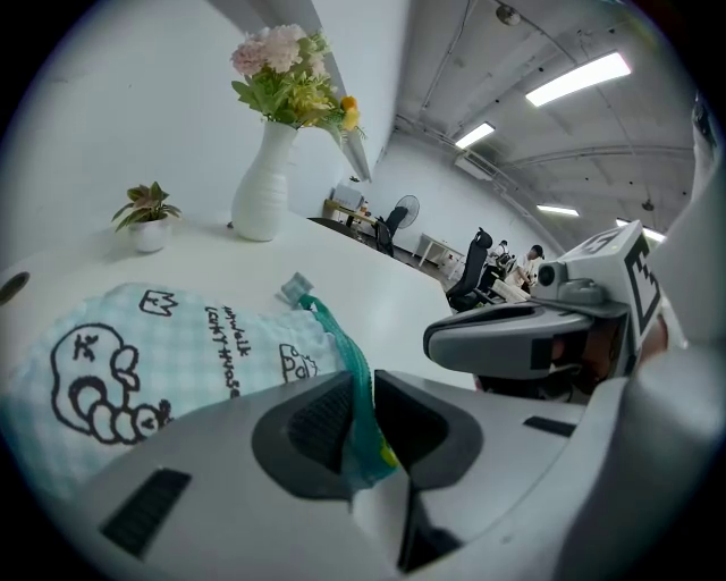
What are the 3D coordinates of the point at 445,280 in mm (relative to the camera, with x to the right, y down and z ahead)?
(1947, -214, 3959)

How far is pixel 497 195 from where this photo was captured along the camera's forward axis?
393.7 cm

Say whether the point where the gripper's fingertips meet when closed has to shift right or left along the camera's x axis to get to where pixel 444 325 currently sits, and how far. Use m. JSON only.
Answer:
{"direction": "right", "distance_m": 0.044}

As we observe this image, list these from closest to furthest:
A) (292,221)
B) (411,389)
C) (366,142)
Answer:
(411,389), (292,221), (366,142)

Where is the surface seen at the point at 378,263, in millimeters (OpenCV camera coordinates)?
(32, -64, 418)

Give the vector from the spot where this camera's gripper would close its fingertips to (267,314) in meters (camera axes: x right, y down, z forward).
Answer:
(-0.103, -0.029, 0.042)

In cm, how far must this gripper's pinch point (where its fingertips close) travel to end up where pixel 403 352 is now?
8.1

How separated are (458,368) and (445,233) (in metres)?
5.154

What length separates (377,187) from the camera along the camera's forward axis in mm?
4202

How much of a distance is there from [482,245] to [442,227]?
3297mm

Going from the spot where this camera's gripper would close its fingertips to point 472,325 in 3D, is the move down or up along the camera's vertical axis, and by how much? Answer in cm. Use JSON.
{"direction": "up", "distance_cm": 3.2}

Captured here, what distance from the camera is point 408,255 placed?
4.571 metres

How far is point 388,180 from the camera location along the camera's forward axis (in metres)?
4.117

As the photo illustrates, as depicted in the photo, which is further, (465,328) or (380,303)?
(380,303)

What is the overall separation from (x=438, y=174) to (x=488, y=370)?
17.604ft

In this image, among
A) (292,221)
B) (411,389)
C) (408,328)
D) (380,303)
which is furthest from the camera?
(292,221)

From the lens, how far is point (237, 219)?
24.0 centimetres

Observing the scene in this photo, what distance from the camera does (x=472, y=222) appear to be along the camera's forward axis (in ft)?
14.070

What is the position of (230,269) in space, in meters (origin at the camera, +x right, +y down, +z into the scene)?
(-0.170, -0.025, 0.184)

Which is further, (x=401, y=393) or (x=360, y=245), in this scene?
(x=360, y=245)

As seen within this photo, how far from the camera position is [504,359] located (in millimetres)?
74

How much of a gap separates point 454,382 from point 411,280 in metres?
0.275

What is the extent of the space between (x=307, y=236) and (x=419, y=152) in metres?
5.176

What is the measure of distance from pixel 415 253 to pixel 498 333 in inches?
193.79

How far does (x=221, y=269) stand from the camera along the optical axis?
0.176 metres

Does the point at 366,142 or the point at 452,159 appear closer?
the point at 366,142

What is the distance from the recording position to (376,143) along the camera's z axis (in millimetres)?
2303
